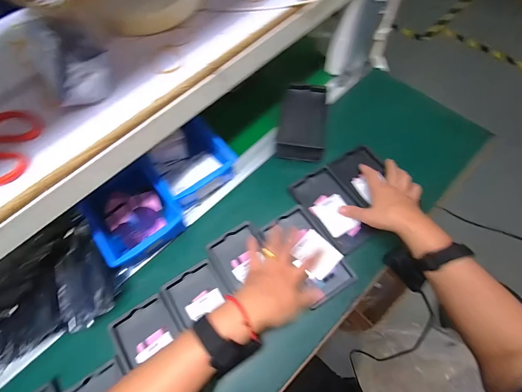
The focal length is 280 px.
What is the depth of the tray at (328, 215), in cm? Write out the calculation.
Endpoints: (304, 177), (360, 244)
Actual span: about 16.0 cm
Span in the image = sqrt((360 - 304)^2 + (244 - 177)^2) = 87 px
Distance = focal length * actual span / span in the image = 280 * 16.0 / 87 = 51.5 cm
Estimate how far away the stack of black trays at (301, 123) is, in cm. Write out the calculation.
Endpoints: (305, 84), (299, 161)
Actual span: about 15.6 cm
Span in the image = sqrt((305 - 299)^2 + (161 - 84)^2) = 77 px
Distance = focal length * actual span / span in the image = 280 * 15.6 / 77 = 56.7 cm
